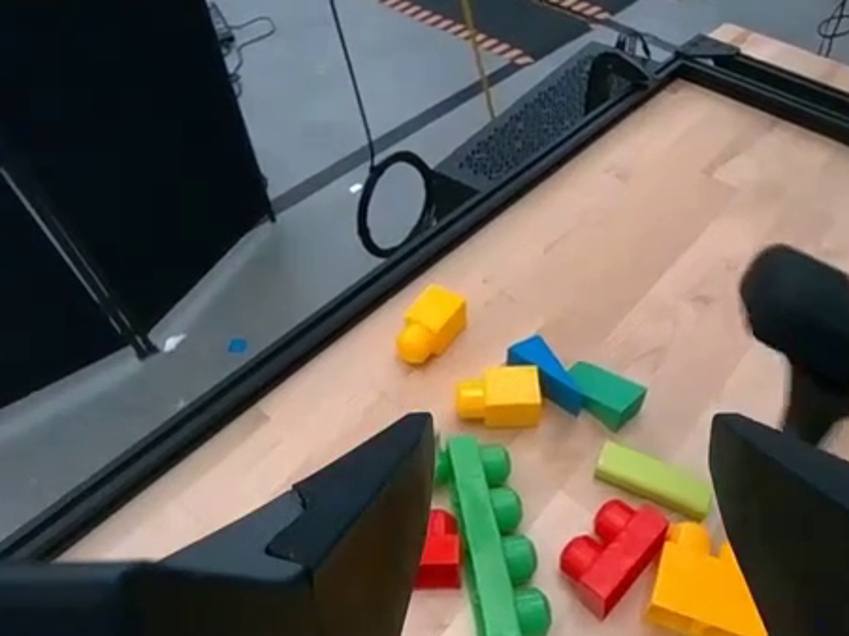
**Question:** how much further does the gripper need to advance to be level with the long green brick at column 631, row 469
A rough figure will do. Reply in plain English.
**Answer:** Close to 252 millimeters.

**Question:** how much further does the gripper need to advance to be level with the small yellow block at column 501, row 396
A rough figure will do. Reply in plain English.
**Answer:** Close to 278 millimeters.

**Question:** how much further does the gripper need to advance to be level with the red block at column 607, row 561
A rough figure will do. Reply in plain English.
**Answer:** Close to 186 millimeters.

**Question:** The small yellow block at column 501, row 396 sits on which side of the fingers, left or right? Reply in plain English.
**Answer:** For the small yellow block at column 501, row 396, it's left.

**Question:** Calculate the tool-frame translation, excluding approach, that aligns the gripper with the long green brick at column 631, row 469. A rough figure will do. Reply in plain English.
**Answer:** To line the gripper up with the long green brick at column 631, row 469 in its own frame, it should move 64 millimeters to the right and 157 millimeters down.

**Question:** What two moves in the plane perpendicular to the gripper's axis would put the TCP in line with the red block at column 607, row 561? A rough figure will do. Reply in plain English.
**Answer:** To center the red block at column 607, row 561 on the tool axis, the gripper moves 40 millimeters to the right and 178 millimeters down.

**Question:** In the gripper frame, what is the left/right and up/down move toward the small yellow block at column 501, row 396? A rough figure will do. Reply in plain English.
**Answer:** Shift 22 millimeters to the left and 117 millimeters down.

